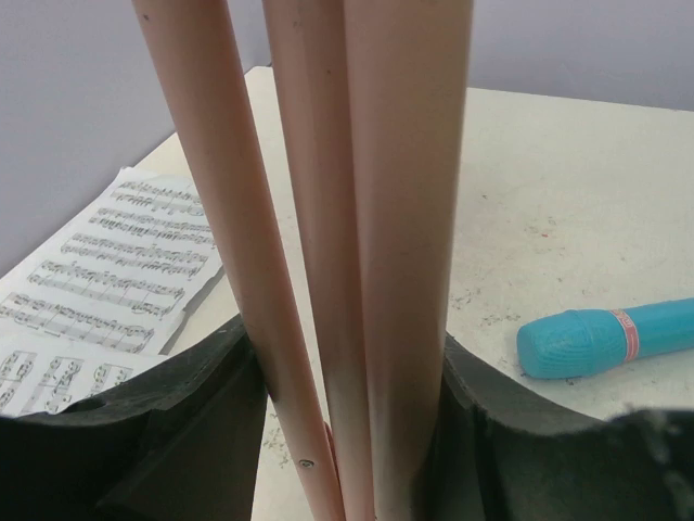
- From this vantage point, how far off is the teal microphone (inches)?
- About 12 inches
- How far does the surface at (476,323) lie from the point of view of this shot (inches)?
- About 15 inches
